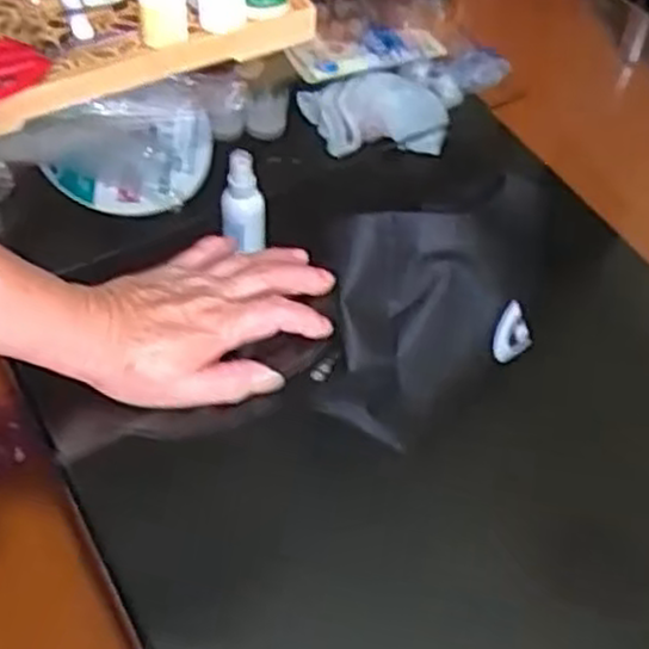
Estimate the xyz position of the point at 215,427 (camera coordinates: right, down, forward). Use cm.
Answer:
(-12.4, 11.7, 101.7)

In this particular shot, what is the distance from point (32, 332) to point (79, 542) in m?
0.51

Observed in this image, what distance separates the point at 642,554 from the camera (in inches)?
36.59

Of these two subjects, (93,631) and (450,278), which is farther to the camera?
(93,631)

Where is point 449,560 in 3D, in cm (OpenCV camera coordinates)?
(13.9, 26.2, 99.7)

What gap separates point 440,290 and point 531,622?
43.3 cm

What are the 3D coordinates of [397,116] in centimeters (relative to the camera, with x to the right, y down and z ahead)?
(8.0, -22.7, 97.6)

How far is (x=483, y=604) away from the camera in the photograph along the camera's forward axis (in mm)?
974

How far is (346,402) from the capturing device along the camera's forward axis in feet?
2.53

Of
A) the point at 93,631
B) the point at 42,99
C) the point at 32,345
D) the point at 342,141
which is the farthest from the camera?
the point at 342,141

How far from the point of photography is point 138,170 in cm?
83.8

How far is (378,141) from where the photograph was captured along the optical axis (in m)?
0.98

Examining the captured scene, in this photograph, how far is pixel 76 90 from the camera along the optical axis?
66.2cm

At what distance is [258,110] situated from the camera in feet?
2.63

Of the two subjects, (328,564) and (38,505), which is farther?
(328,564)

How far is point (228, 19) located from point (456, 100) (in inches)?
14.80

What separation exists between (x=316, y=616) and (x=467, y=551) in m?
0.19

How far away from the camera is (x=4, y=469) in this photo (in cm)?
93.2

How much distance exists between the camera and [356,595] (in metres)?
1.01

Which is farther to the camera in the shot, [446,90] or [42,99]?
[446,90]

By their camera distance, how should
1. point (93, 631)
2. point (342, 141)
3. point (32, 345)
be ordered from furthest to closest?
point (342, 141)
point (93, 631)
point (32, 345)

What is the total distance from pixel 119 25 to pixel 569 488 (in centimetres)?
65.4

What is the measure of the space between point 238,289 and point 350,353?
0.603 feet
